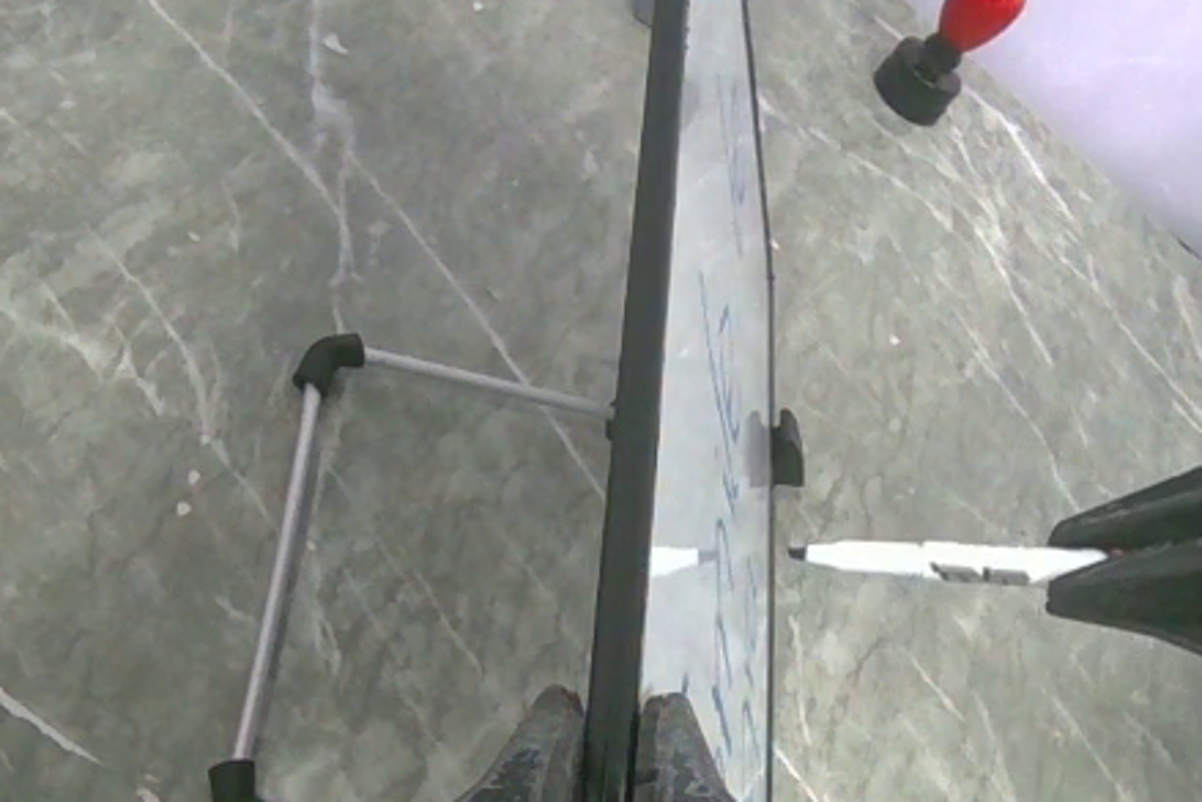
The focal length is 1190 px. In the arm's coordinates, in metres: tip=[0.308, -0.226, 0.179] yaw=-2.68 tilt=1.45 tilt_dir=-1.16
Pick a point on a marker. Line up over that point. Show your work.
Marker: pixel (926, 559)
Spot straight below the gripper: (622, 718)
Offset right in the picture: about 0.112 m
Offset up in the picture: about 0.097 m
Picture right, in the arm's axes = (cos(yaw), sin(yaw)) = (cos(-2.68), sin(-2.68)) = (-0.895, -0.445)
Picture up, in the arm's axes = (-sin(yaw), cos(yaw)) = (0.445, -0.895)
Move = offset right * picture right + offset up * picture up = 0.112 * (-0.895, -0.445) + 0.097 * (0.445, -0.895) = (-0.057, -0.137) m
New position = tip + move = (0.308, -0.226) + (-0.057, -0.137) = (0.251, -0.363) m
Length of the move = sqrt((-0.057)^2 + (-0.137)^2) = 0.148 m
Lined up already (within 0.02 m)? 0.148 >= 0.02, so no
